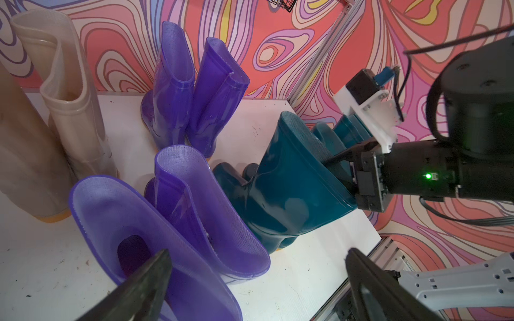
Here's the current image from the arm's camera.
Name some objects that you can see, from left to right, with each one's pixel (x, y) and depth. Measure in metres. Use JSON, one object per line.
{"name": "beige rubber boot", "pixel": [50, 38], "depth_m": 0.215}
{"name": "purple rubber boot", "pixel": [165, 109], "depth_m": 0.331}
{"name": "purple rubber boot", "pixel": [221, 84], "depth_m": 0.365}

